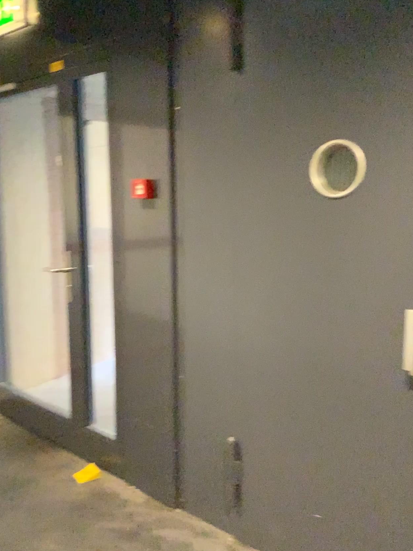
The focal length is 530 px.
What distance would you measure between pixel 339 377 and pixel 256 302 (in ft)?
1.40

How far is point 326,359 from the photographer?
6.23 feet

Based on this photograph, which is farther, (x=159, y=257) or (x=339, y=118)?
(x=159, y=257)

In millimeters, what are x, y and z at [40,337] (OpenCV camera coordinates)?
(-1234, 460, 3968)

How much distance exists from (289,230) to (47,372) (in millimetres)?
2692

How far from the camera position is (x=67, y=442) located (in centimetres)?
307

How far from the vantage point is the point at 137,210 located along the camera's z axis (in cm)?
243

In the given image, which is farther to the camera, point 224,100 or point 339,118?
point 224,100

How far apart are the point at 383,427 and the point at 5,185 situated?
3.10m

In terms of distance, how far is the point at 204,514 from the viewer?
7.89ft

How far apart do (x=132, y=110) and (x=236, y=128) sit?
58 cm

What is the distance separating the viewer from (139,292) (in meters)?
2.49

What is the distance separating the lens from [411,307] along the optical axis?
5.47ft

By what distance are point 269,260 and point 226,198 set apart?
32 centimetres

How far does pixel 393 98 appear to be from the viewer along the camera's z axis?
5.38ft

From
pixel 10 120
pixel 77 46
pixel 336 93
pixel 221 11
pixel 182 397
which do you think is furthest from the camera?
pixel 10 120

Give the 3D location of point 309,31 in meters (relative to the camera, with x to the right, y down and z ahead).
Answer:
(0.35, -0.84, 1.81)

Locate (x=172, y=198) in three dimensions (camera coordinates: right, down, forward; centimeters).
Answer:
(-15, -34, 232)

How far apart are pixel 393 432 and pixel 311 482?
420 mm

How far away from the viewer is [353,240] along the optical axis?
178 cm

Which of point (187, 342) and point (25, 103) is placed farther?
point (25, 103)

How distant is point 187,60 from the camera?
2192mm

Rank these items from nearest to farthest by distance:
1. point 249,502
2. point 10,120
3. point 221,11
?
point 221,11 → point 249,502 → point 10,120
